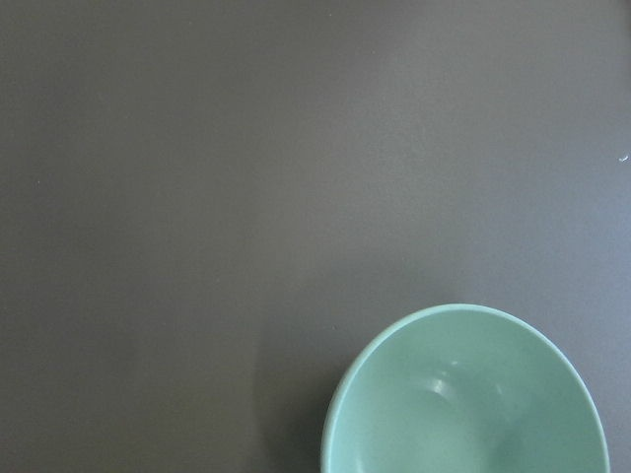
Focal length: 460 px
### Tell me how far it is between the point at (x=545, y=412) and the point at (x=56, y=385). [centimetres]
23.6 cm.

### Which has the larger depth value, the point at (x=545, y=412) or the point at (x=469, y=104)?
The point at (x=469, y=104).

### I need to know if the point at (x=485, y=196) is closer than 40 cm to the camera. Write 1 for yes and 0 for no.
1

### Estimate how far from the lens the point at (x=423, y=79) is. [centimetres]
31.1 cm.

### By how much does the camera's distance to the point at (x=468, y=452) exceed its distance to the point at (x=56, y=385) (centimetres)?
3.2 cm.

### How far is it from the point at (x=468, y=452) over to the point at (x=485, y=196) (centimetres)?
15.5 cm.

